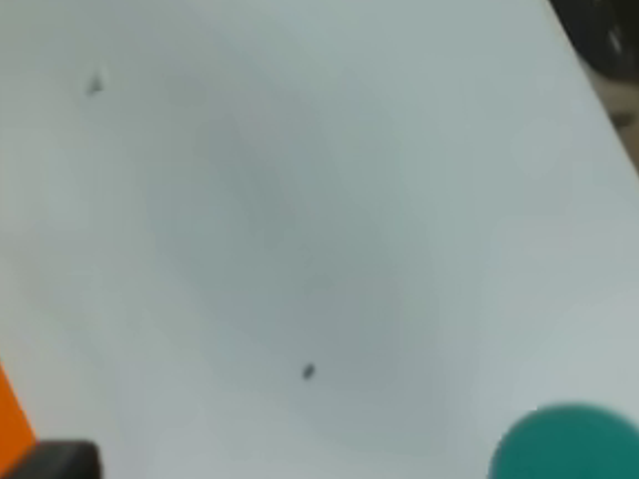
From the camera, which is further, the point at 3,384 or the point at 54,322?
the point at 54,322

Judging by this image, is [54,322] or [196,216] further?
[196,216]

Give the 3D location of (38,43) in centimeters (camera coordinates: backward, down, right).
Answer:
(-45.2, -6.6, -9.3)

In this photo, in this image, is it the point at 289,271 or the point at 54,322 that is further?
the point at 289,271

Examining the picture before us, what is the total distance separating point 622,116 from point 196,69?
111.7 cm

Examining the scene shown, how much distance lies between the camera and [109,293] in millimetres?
430

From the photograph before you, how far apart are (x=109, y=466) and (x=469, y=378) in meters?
0.187

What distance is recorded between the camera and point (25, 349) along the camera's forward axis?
1.308 ft

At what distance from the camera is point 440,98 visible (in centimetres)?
61.3

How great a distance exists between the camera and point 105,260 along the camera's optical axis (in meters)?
0.434

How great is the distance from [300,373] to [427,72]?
19.4 cm

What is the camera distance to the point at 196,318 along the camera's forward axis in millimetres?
452

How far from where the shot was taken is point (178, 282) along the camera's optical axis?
1.484 ft

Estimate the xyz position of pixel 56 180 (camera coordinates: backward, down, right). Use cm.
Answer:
(-43.3, -1.9, -8.4)

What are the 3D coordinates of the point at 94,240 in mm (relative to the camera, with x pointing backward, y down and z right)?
(-434, 0, -72)

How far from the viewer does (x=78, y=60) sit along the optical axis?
0.462 meters

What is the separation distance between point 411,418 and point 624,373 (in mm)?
163

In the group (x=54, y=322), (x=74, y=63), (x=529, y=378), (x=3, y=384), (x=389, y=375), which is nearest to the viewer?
(x=3, y=384)

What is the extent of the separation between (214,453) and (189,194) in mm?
94

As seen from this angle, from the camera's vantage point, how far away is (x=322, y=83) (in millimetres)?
555

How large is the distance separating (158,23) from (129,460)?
0.562 ft

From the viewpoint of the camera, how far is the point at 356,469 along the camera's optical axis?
475 mm

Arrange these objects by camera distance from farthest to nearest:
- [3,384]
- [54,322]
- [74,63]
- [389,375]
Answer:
[389,375], [74,63], [54,322], [3,384]
